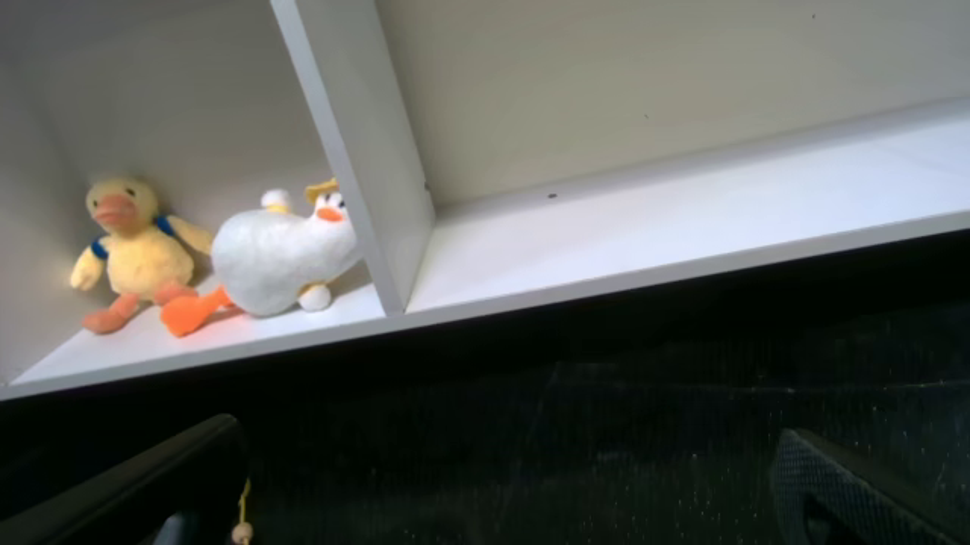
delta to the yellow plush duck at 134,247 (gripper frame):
0.302 m to the left, then 0.103 m down, then 0.302 m forward.
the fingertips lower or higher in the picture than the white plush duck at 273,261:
Lower.
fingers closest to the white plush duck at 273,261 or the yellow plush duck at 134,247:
The white plush duck.
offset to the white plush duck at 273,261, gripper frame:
0.146 m to the left, then 0.075 m down, then 0.224 m forward.
